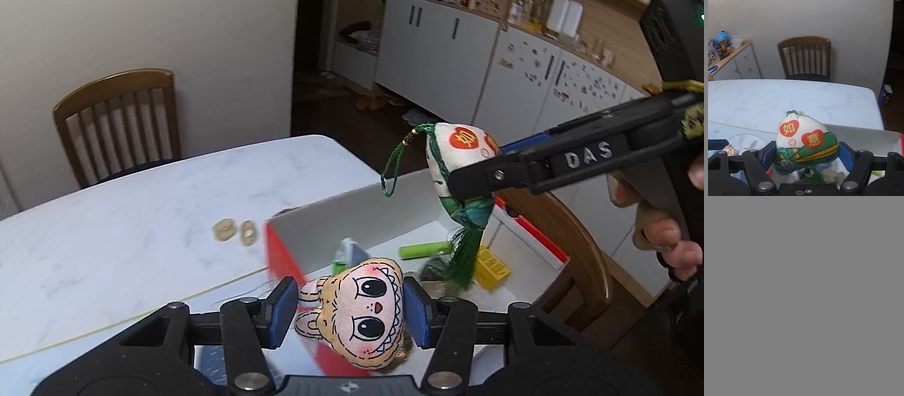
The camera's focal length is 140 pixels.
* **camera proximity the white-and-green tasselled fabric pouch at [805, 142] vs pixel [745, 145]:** the white-and-green tasselled fabric pouch at [805, 142]
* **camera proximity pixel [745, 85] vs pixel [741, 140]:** pixel [741, 140]
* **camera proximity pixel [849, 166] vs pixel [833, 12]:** pixel [849, 166]
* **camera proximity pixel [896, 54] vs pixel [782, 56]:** pixel [782, 56]
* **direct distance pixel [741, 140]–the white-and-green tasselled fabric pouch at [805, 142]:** 41 cm
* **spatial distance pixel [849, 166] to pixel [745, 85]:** 72 cm
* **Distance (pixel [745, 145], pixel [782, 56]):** 96 cm
